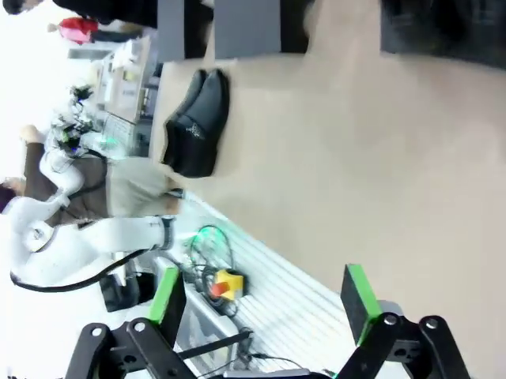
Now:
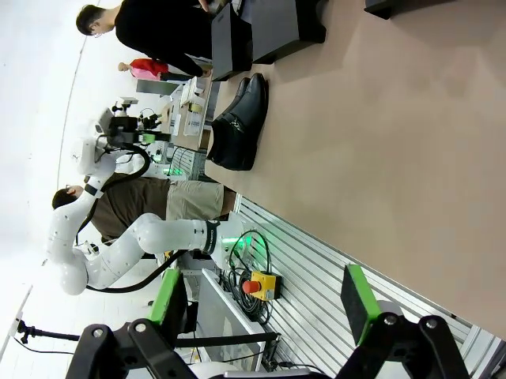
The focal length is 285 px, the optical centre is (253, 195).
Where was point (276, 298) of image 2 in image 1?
[244, 295]
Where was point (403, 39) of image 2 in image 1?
[410, 83]
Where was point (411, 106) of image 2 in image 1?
[410, 164]
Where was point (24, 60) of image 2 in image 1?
out of view
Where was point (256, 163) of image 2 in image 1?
[216, 168]
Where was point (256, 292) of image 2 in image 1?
[225, 292]
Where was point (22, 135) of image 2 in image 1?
out of view
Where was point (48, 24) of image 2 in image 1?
out of view
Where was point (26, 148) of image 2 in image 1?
out of view
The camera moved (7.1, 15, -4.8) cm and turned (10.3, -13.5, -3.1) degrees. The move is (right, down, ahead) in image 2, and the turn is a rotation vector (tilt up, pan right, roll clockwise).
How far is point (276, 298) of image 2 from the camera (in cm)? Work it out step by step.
In image 1: (244, 295)
Lens distortion: small
Without the rotation = (244, 295) rotated by (-10.3, 13.5, 3.1) degrees = (307, 361)
Disparity in y = 361 - 298 = 63 px
Pixels from centre = 361 - 195 = 166 px
Depth = (focal length * move down - pixels from centre * move ahead) / disparity = (285 * 15 - 166 * (-4.8)) / 63 = (4275 - (-796.8)) / 63 = 5071.8 / 63 = 80.5 cm
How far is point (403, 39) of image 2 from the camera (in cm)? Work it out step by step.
In image 1: (410, 83)
Lens distortion: too large to triangulate
Estimated depth ~ 33.9 cm
